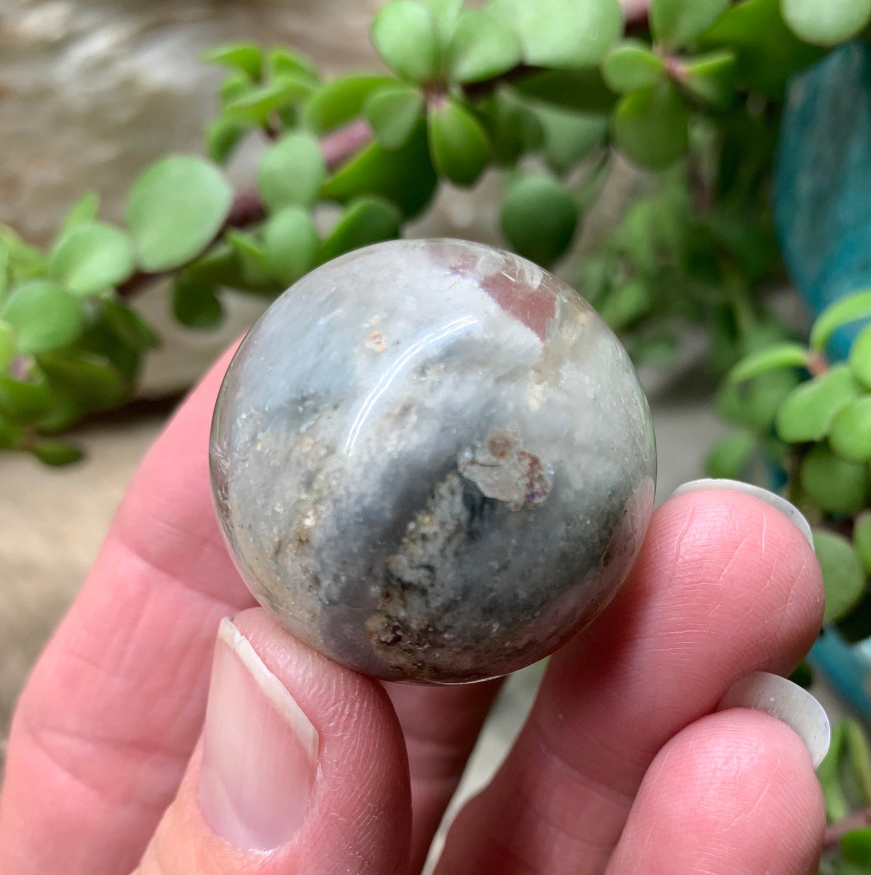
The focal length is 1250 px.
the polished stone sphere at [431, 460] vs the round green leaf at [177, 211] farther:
The round green leaf
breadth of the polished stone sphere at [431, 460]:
1.3 inches
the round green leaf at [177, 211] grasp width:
0.5 inches
